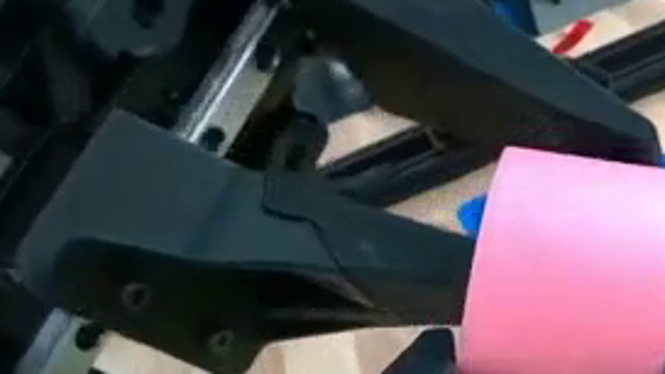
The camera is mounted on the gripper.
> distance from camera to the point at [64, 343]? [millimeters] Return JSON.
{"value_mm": 148}
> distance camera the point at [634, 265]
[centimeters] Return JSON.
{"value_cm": 9.0}
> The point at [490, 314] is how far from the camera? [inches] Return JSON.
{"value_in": 3.5}
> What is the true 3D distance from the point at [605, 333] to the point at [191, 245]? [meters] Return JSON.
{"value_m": 0.068}
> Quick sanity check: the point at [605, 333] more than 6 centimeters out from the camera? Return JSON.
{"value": true}
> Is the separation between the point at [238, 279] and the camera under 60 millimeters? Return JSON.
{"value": false}
